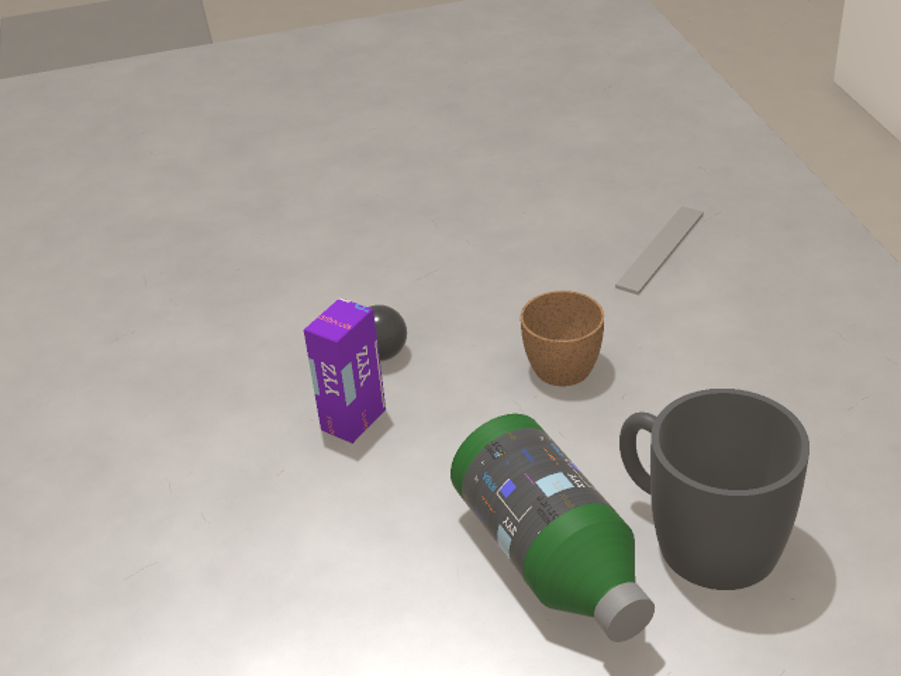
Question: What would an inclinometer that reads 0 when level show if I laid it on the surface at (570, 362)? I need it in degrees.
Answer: 82°

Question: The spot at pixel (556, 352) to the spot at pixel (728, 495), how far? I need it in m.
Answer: 0.203 m

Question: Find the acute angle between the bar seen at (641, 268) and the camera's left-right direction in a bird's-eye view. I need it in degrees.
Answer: 58°

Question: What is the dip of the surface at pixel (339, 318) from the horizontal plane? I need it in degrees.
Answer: 0°

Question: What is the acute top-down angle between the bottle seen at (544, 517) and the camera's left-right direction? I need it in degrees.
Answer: 62°

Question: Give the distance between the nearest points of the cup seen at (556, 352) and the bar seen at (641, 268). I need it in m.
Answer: 0.075 m

